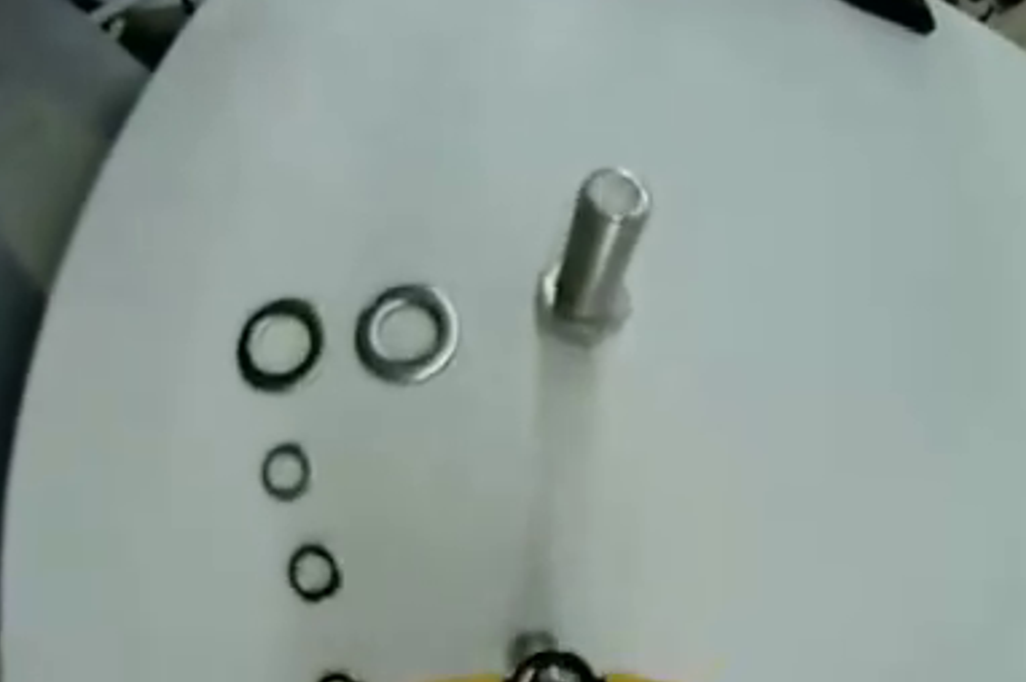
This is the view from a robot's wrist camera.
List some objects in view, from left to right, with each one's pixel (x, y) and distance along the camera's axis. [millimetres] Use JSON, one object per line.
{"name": "silver metal washer", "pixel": [390, 369], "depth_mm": 184}
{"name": "silver metal bolt", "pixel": [584, 299], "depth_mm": 174}

